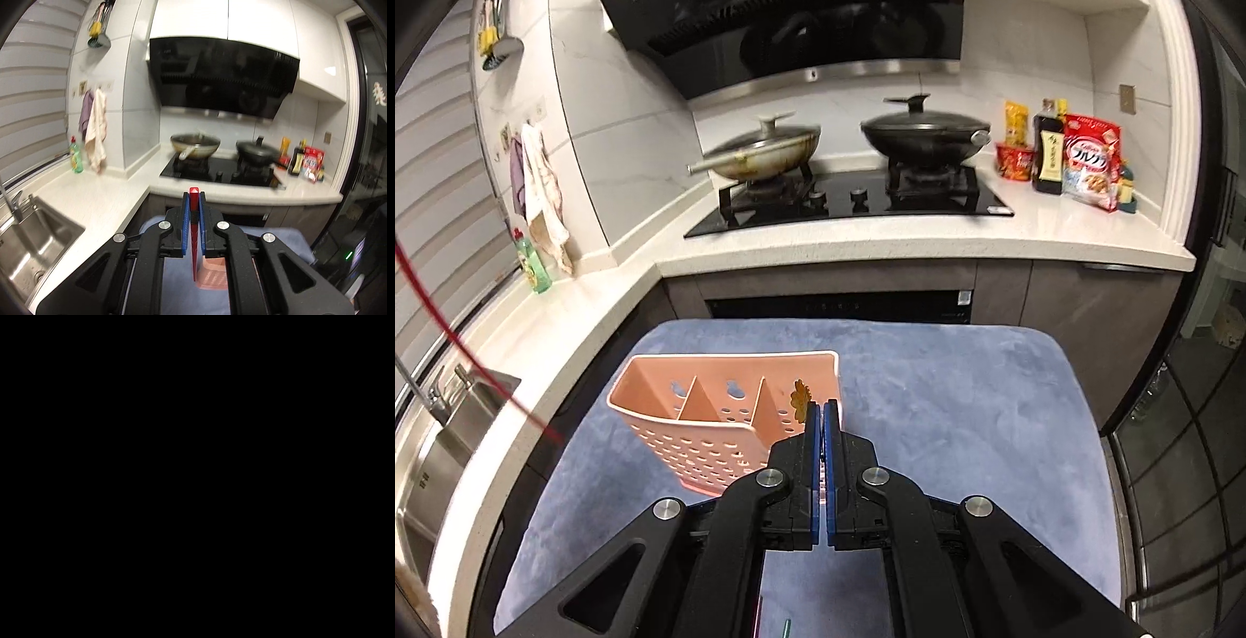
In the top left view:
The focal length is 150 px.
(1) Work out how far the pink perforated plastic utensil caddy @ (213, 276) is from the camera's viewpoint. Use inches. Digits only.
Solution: 10.8
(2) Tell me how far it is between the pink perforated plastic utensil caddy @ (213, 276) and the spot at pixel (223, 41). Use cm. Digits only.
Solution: 97.3
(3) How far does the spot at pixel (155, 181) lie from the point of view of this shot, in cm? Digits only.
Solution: 76.2
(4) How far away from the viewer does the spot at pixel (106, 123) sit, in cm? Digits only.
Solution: 64.7
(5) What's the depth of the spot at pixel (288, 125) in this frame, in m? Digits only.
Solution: 1.096
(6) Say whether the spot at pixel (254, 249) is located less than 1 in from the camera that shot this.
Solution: no
